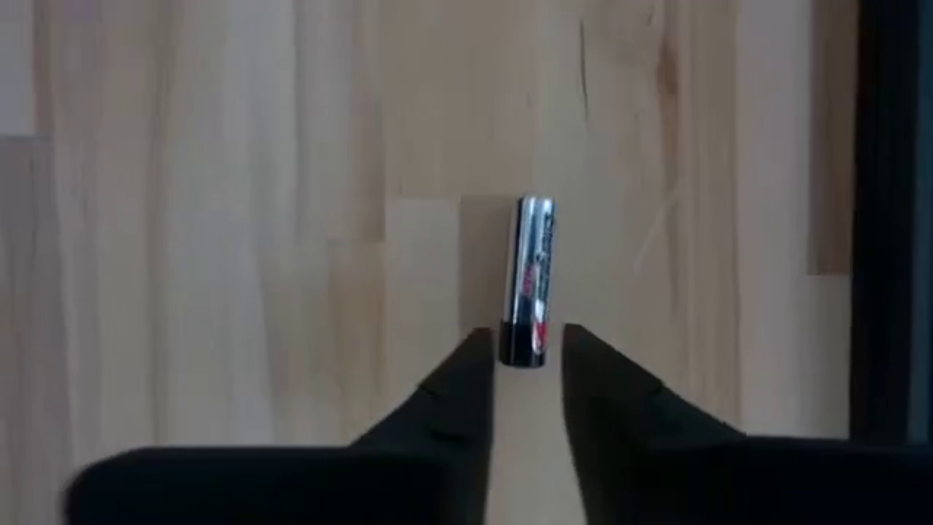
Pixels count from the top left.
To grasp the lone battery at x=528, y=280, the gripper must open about 1.1 centimeters.
